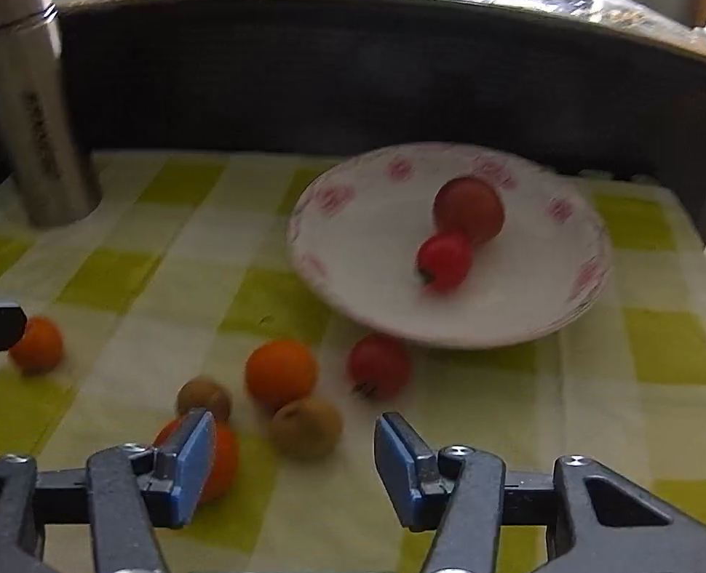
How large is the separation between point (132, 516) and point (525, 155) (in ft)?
1.256

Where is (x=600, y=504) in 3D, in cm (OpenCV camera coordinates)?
(4.3, 3.6, 7.9)

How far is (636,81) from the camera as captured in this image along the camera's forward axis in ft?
1.094

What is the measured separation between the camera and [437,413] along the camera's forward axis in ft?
0.790

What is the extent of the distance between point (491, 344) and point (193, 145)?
30.7 cm

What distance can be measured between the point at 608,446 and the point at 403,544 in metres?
0.104

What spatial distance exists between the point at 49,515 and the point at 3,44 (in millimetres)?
313

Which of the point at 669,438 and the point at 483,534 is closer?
the point at 483,534

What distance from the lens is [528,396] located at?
0.804ft

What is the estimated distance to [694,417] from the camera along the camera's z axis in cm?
22.6

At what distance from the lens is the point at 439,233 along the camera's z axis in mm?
288

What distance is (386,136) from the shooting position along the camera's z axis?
39.6 centimetres

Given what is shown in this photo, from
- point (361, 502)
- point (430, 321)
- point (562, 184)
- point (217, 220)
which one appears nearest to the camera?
point (361, 502)

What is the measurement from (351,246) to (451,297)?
2.63 inches

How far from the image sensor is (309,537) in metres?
0.195

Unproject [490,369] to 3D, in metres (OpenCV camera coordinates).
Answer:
(0.068, 0.040, 0.259)

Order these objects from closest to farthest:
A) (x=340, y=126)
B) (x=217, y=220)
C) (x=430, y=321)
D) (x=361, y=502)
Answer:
(x=361, y=502)
(x=430, y=321)
(x=217, y=220)
(x=340, y=126)

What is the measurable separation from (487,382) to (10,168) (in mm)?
342

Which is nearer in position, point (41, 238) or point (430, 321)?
point (430, 321)

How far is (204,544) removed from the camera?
19.0 cm

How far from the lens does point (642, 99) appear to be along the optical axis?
34.2 cm

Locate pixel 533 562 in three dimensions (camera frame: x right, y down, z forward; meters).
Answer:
(0.072, 0.106, 0.183)

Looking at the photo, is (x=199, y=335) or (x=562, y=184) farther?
(x=562, y=184)
